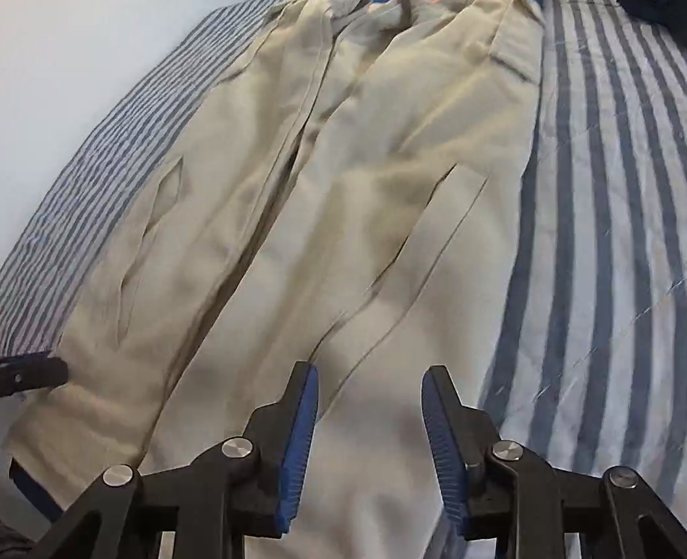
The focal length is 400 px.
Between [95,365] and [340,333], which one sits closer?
[340,333]

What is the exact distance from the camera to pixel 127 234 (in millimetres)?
278

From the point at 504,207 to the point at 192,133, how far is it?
10.70 inches

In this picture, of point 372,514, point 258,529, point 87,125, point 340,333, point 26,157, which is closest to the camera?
point 258,529

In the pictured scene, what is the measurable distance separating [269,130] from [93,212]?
0.820ft

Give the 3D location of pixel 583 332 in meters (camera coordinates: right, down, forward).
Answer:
(0.115, 0.026, 0.168)

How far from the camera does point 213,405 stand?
195 mm

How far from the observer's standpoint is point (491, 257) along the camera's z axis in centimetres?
18.7

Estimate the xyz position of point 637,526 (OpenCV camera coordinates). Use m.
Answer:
(0.053, 0.046, 0.048)

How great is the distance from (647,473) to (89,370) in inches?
12.56

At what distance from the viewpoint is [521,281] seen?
19.1 centimetres

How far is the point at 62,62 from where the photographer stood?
0.443 meters

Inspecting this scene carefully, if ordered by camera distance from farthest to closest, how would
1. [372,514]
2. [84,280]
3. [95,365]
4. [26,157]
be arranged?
[26,157] > [84,280] > [95,365] > [372,514]

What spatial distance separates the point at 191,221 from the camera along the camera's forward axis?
26.4 centimetres

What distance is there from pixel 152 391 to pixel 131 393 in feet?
0.055

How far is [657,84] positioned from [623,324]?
23.0cm

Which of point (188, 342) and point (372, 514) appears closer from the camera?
point (372, 514)

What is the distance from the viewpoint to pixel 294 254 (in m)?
0.227

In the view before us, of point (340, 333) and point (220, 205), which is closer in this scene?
point (340, 333)

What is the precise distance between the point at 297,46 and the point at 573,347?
0.316 meters

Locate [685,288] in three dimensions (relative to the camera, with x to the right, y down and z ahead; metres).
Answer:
(0.180, 0.006, 0.155)

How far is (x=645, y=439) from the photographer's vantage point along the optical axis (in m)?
0.133

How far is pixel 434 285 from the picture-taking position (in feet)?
0.615
